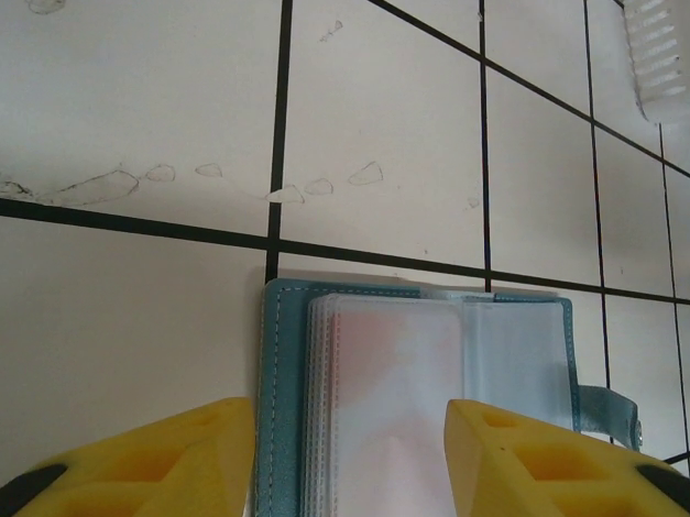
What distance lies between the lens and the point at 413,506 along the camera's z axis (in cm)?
13.3

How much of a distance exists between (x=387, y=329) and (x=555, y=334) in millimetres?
100

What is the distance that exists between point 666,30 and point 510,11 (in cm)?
14.0

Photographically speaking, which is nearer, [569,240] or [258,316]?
[258,316]

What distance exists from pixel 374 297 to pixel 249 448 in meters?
0.060

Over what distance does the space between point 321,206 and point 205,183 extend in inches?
1.49

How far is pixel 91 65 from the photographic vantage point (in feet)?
0.352

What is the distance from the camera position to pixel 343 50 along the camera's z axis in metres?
0.154

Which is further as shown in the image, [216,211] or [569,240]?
[569,240]

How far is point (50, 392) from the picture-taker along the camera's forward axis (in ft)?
0.312

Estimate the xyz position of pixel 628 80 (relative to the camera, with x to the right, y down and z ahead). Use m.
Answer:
(0.191, -0.119, 0.292)

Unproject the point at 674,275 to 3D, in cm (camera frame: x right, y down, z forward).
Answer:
(22.7, 1.2, 29.9)

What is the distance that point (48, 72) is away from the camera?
0.334 ft

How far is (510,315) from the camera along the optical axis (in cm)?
18.0

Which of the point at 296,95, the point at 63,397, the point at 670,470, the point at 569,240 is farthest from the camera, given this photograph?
the point at 569,240

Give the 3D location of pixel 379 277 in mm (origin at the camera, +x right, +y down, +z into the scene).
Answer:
(12, 7, 152)

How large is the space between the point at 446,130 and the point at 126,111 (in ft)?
0.398

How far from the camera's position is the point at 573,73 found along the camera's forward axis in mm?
249

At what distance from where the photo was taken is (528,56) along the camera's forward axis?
224 millimetres

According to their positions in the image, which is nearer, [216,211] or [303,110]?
[216,211]

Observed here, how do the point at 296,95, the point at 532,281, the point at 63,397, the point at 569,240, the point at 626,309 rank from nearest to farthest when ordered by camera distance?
the point at 63,397
the point at 296,95
the point at 532,281
the point at 569,240
the point at 626,309

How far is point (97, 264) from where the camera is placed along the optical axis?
0.103 meters

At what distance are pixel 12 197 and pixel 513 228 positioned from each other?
0.601 feet
